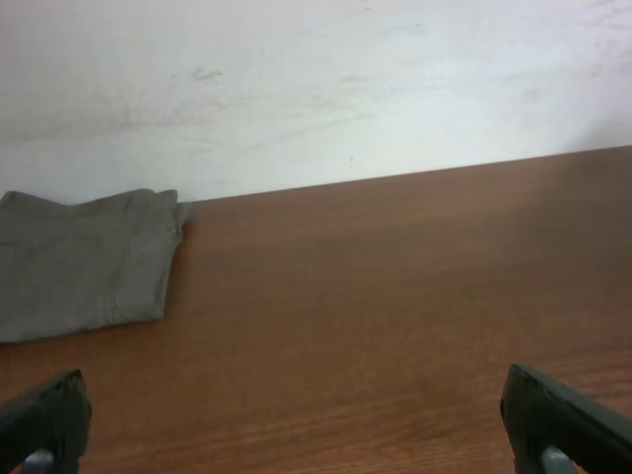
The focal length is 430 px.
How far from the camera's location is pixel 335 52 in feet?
1.839

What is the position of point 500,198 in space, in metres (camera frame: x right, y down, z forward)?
(0.241, -0.051, 0.568)

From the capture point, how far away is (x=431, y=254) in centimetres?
46.3

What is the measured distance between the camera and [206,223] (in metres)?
0.567

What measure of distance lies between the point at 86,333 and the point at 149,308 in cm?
6.5

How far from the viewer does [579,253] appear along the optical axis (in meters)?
0.446

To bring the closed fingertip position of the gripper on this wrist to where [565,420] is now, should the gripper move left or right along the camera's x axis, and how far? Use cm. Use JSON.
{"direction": "right", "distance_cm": 4.8}

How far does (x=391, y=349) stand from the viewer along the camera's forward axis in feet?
1.136

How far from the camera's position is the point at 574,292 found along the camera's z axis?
0.390 metres

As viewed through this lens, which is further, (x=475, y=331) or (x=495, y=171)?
(x=495, y=171)

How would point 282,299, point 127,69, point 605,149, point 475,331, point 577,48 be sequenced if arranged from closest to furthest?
point 475,331, point 282,299, point 127,69, point 577,48, point 605,149

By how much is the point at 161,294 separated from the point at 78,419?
1.119ft

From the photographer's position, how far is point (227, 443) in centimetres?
28.1

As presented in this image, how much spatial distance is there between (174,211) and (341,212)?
0.220 metres

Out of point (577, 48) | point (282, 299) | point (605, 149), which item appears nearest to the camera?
point (282, 299)

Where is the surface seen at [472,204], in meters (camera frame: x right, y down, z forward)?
(0.200, -0.041, 0.558)

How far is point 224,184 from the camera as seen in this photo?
63.0cm

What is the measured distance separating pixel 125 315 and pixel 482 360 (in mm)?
309

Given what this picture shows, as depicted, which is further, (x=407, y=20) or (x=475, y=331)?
(x=407, y=20)

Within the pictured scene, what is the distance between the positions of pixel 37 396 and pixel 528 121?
71.2 centimetres

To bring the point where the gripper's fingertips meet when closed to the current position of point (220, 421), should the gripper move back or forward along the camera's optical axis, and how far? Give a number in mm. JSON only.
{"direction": "forward", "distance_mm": 200}

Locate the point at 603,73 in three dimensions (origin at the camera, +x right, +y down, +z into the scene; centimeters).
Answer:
(41.6, -23.7, 62.9)

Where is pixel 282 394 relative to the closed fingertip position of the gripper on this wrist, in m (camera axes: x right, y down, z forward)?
(-0.020, 0.082, 0.218)

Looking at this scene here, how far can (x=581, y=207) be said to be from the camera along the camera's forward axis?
530 millimetres

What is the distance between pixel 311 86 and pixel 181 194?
9.62 inches

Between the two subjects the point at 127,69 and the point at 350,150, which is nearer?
the point at 127,69

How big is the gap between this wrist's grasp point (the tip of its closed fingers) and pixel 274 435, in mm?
214
